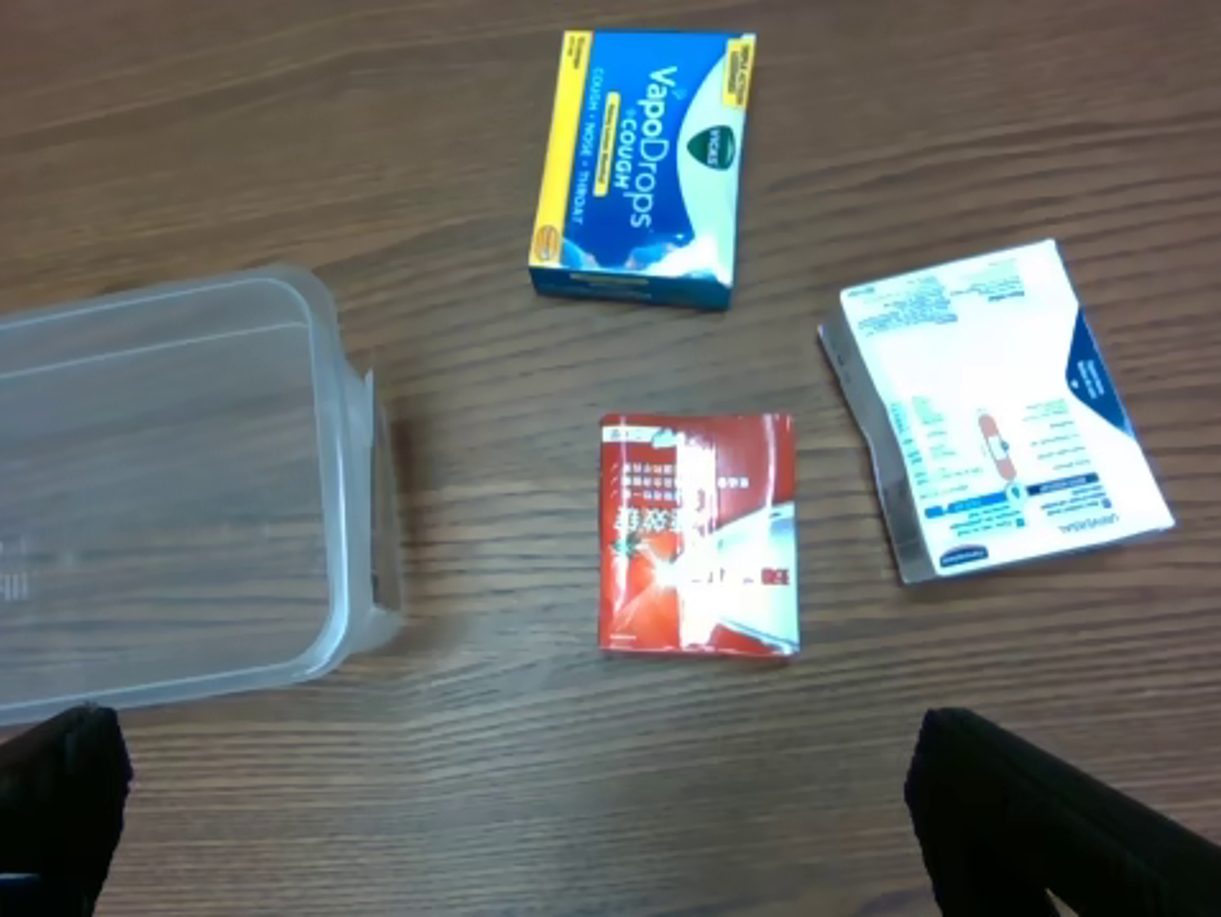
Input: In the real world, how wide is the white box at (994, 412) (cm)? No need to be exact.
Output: It's about 8 centimetres across.
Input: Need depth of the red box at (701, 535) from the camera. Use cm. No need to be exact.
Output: I'd say 30 centimetres.
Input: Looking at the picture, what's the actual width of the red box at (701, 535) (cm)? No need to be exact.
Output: Looks like 7 centimetres.
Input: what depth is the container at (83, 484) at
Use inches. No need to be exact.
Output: Roughly 15 inches.
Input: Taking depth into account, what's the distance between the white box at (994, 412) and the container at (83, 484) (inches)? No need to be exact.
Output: Roughly 15 inches.
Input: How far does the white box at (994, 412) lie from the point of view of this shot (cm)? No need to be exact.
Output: Looks like 28 centimetres.
